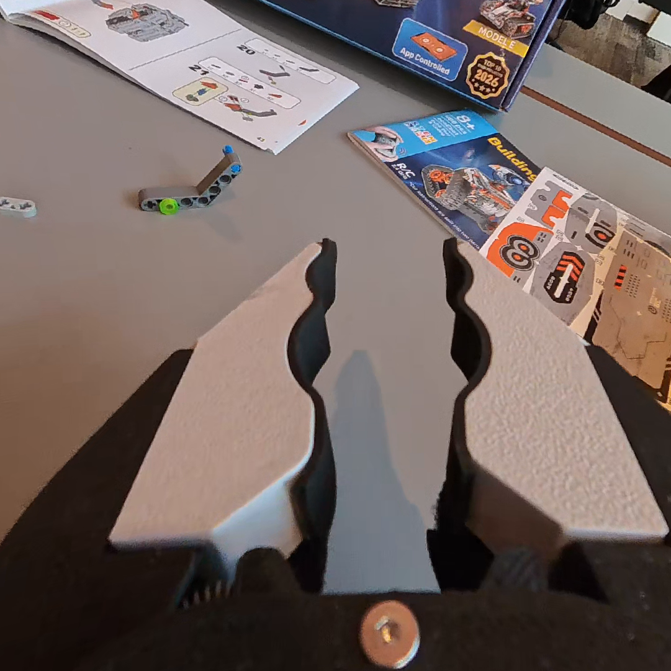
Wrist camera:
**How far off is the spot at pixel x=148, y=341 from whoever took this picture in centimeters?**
Around 20.6 centimetres

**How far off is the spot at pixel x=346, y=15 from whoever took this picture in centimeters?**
Around 35.3 centimetres

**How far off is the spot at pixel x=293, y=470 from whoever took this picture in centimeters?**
Around 7.4 centimetres

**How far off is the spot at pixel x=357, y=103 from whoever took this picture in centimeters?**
Around 35.0 centimetres

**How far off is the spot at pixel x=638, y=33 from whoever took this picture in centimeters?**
Around 339.6 centimetres

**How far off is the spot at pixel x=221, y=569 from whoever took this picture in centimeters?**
Around 7.1 centimetres

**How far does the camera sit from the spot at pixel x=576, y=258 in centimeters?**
Around 29.0 centimetres

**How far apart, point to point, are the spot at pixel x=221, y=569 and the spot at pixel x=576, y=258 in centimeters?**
Around 28.6 centimetres

